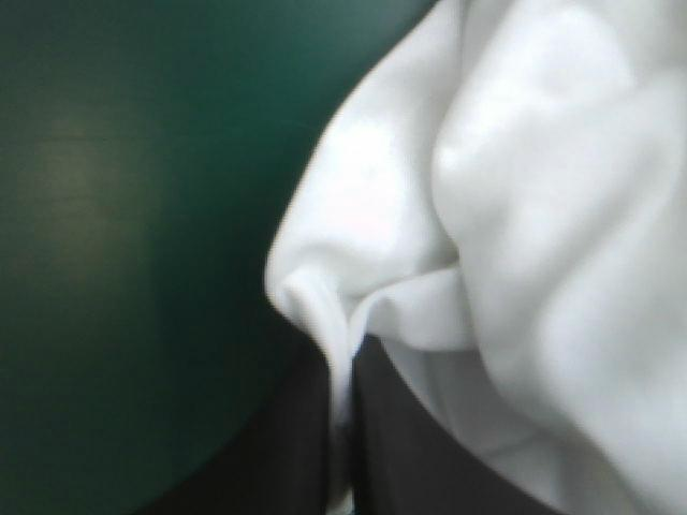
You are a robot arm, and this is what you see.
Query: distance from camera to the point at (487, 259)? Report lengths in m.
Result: approx. 0.12 m
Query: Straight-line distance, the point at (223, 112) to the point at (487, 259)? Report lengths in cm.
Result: approx. 7 cm
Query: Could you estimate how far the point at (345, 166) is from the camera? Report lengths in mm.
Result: approx. 122 mm
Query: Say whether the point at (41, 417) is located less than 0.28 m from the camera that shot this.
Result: yes
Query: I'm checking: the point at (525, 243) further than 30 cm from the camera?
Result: no
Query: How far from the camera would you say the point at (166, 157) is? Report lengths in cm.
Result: approx. 12 cm
